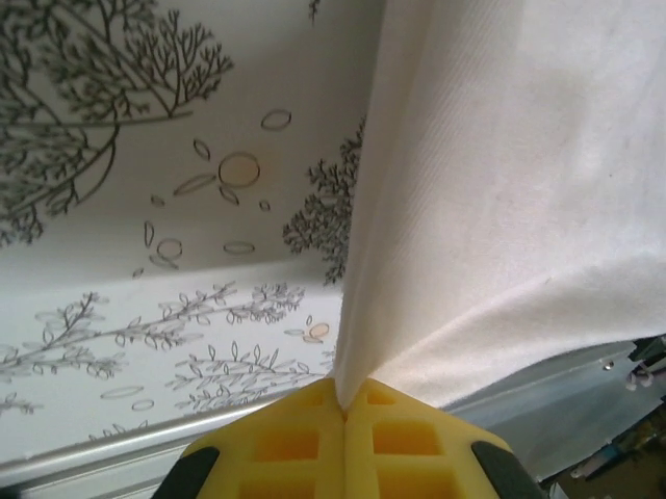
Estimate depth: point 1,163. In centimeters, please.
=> 7.0 centimeters
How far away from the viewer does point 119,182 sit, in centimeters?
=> 8.0 centimeters
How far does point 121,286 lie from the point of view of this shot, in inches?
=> 3.8 inches
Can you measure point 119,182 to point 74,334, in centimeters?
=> 4.6 centimeters
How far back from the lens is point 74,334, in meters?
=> 0.101 meters
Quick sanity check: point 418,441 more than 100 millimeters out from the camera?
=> no
